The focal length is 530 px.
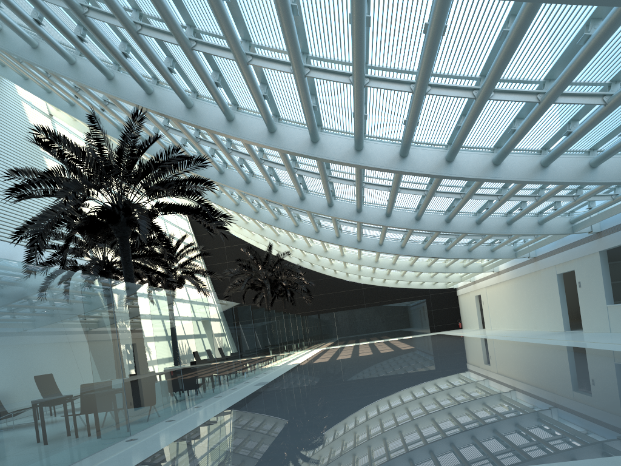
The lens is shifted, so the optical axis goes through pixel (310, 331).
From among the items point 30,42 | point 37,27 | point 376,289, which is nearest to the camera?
point 37,27

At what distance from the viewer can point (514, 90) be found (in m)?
8.00

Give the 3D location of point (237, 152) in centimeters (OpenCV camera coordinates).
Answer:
(-202, -495, 1464)

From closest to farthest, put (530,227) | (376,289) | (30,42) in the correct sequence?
(30,42)
(530,227)
(376,289)

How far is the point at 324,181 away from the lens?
46.8 feet

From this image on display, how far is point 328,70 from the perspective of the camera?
8269 mm

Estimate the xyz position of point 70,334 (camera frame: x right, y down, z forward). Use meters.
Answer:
(-3.35, 0.04, 7.38)

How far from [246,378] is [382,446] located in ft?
40.5

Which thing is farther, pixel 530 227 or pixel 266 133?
pixel 530 227

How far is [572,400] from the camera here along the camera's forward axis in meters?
6.94

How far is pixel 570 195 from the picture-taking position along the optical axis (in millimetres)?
13768

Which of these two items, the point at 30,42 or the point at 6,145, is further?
the point at 6,145

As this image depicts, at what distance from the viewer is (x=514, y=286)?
1041 inches

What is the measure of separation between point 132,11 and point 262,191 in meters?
9.03

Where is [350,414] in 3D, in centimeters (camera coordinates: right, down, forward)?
(63, 129, 826)

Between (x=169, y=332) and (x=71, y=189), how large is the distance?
11.1ft

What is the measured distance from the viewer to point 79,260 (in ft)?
72.7

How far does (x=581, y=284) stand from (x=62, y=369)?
17.3 meters

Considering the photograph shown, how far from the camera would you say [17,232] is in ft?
40.8

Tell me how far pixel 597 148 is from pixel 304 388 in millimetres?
8207

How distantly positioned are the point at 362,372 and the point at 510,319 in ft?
51.6

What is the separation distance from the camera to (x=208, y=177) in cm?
1770
